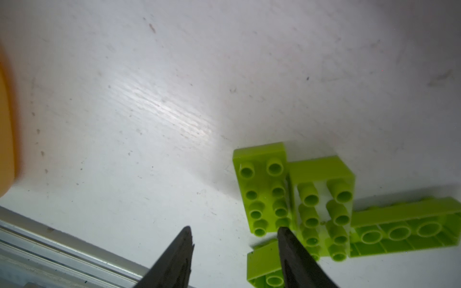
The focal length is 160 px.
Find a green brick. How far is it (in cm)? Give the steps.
Location: (260, 162)
Edge pixels: (241, 194), (287, 186)
Size in pixels = √((287 - 241)² + (194 - 186)²) = 47 px
Physical size ≈ 2.9 cm
Depth = focal length · physical size / size in pixels = 160 · 2.9 / 47 = 9.9 cm
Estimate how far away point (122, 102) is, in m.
0.100
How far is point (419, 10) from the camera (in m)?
0.070
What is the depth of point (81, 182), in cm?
13.2
